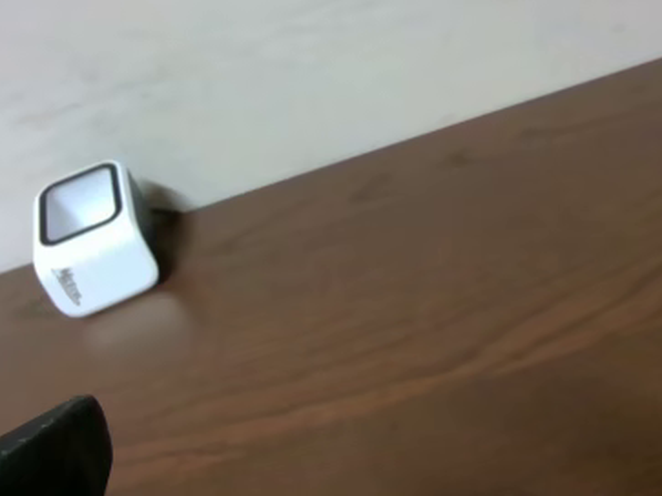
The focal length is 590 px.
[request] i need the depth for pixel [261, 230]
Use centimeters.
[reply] 56
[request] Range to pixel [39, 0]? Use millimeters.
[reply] 545
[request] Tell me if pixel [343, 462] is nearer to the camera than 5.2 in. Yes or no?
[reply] No
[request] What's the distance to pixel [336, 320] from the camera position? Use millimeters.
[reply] 408
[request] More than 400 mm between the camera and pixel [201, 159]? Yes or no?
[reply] Yes
